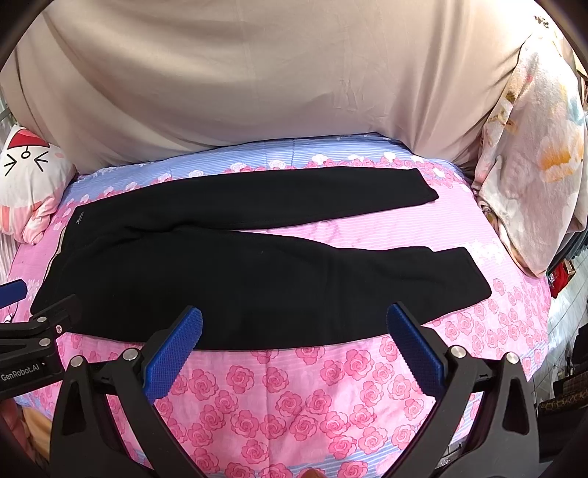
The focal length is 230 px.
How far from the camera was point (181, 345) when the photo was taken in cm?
8.5

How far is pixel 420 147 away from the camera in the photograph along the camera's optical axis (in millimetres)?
521

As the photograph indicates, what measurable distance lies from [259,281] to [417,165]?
1.671 feet

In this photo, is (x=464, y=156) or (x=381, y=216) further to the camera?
(x=464, y=156)

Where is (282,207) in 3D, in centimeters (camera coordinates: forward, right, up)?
(40.2, -2.1, 5.8)

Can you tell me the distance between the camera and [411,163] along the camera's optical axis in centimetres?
53.0

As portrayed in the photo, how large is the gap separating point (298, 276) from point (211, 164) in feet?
1.20

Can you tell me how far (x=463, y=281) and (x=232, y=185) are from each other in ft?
1.55

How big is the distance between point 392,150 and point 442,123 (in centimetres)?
17.0

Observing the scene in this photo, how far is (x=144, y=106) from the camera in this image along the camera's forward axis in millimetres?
354

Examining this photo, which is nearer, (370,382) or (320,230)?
(370,382)

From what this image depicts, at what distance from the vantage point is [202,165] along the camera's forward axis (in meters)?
0.51

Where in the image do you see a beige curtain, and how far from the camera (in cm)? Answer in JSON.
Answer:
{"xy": [257, 74], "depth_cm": 33.8}

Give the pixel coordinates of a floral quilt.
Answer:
(532,176)

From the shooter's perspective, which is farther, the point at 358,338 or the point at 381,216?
the point at 381,216

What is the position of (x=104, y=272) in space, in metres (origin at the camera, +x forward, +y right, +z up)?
(0.293, -0.333, -0.057)

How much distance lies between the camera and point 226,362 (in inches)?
9.59

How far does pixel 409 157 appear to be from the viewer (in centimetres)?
54.3

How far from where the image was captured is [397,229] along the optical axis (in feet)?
1.27
